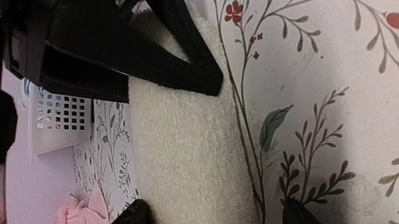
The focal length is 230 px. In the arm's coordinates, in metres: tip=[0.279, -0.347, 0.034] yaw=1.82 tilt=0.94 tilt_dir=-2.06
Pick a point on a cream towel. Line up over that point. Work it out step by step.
Cream towel: at (189, 159)
Where the gripper would land: (216, 211)
Offset right in the picture ≈ -0.003 m
Offset up in the picture ≈ 0.025 m
Picture right, in the arm's axes = (cos(yaw), sin(yaw)) = (cos(1.82), sin(1.82)) = (-0.247, 0.969)
Picture up, in the arm's axes = (-sin(yaw), cos(yaw)) = (-0.969, -0.247)
Move = offset right · picture right + offset up · picture up = -0.003 · (-0.247, 0.969) + 0.025 · (-0.969, -0.247) = (-0.023, -0.009) m
Target = tip + move = (0.279, -0.347) + (-0.023, -0.009) = (0.256, -0.356) m
Distance to move = √((-0.023)² + (-0.009)²) = 0.025 m
Lined up already (within 0.02 m)? 0.025 ≥ 0.02, so no
